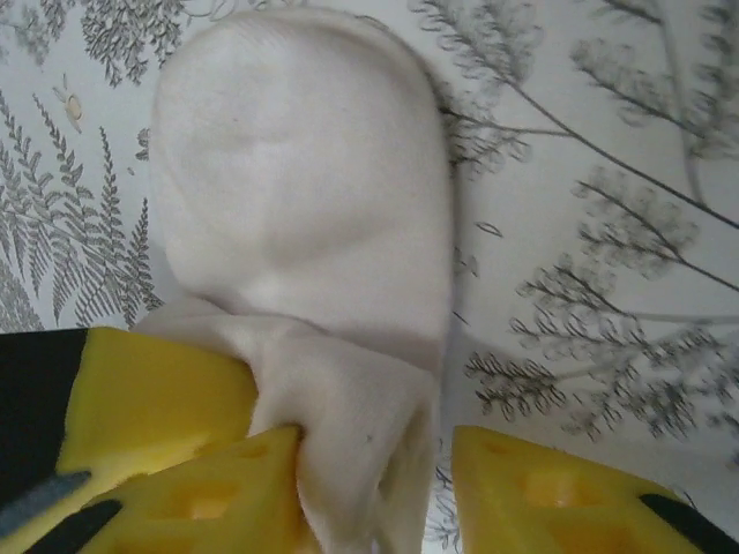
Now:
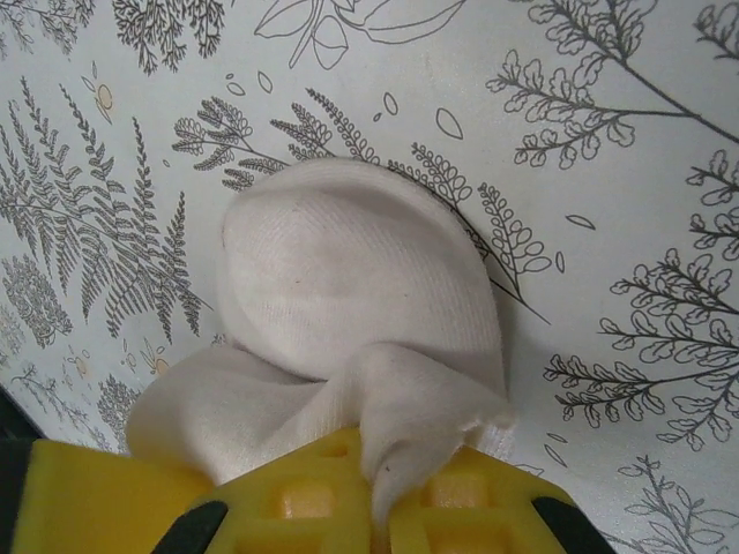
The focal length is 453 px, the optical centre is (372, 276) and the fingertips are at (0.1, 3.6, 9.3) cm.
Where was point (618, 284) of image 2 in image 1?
[523, 286]
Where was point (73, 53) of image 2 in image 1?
[45, 65]
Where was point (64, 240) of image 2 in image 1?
[36, 244]
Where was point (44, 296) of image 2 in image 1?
[17, 299]
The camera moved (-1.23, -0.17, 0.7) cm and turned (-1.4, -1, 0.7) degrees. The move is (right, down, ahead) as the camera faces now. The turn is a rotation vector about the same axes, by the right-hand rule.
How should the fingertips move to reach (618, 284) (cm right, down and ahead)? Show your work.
In image 1: (523, 286)
Lens distortion: small
Corrected for the turn = (523, 286) rotated by (1.4, 1, -0.7) degrees = (532, 273)
Parallax in x = 532 - 618 = -86 px
Pixels from centre = 532 - 372 = 160 px
Depth = (focal length × move right - pixels from centre × move ahead) / parallax = (453 × (-1.23) - 160 × 0.7) / (-86) = (-557.19 - 112) / (-86) = -669.19 / (-86) = 7.8 cm
Right of the camera = (x - centre x) × depth / focal length = (618 - 372) × 7.8 / 453 = 4.2 cm
Down from the camera = (y - centre y) × depth / focal length = (284 - 276) × 7.8 / 453 = 0.1 cm
From the fingertips = (right, down, depth) - fingertips = (4.2, 0.1, 7.8) - (0.1, 3.6, 9.3) = (4.1, -3.5, -1.5) cm
If I closed now, would that point be between the fingertips? no
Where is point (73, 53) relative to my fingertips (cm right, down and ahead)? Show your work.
In image 1: (45, 65)
Lens distortion: small
Corrected for the turn = (45, 65) rotated by (1.4, 1, -0.7) degrees = (51, 58)
Parallax in x = 51 - 73 = -22 px
Pixels from centre = 51 - 372 = -321 px
Depth = (focal length × move right - pixels from centre × move ahead) / parallax = (453 × (-1.23) - (-321) × 0.7) / (-22) = (-557.19 - (-224.7)) / (-22) = -332.49 / (-22) = 15.1 cm
Right of the camera ≈ -10.2 cm
Down from the camera ≈ -7.6 cm
From the fingertips = (right, down, depth) - fingertips = (-10.2, -7.6, 15.1) - (0.1, 3.6, 9.3) = (-10.3, -11.2, 5.8) cm
If I closed now, would that point be between the fingertips? no
